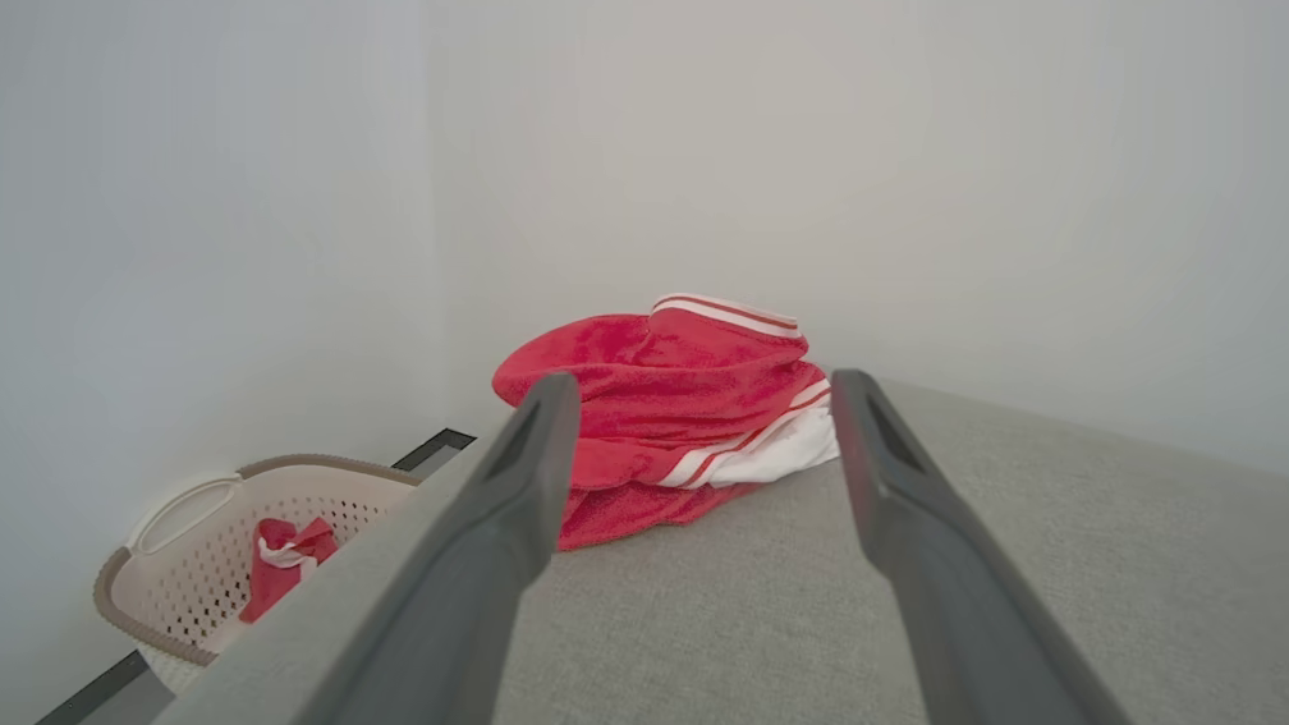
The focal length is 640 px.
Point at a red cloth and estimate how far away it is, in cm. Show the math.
Location: (689, 371)
Edges: (631, 315), (711, 509)
Size in the image = sqrt((711 - 631)^2 + (509 - 315)^2) = 210 px
Physical size ≈ 12.7 cm
Distance from the camera = focal length * physical size / size in the image = 640 * 12.7 / 210 = 38.7 cm
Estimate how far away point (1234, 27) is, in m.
0.52
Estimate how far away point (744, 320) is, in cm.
39.7
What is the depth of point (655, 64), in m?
0.68
